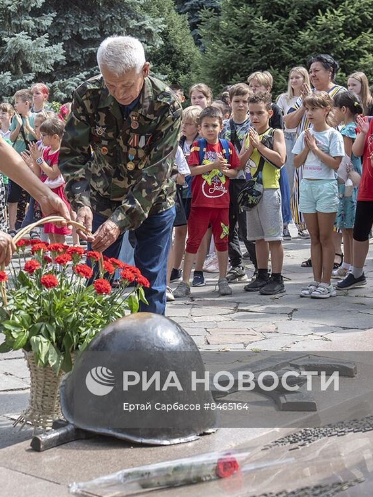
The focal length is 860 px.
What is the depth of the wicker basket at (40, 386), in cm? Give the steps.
Edge pixels: (32, 353), (21, 427)
Actual span ≈ 35.1 cm
Apparent span = √((32 − 21)² + (427 − 353)²) = 75 px
Depth = focal length × actual span ÷ apparent span = 860 × 35.1 ÷ 75 = 402.5 cm
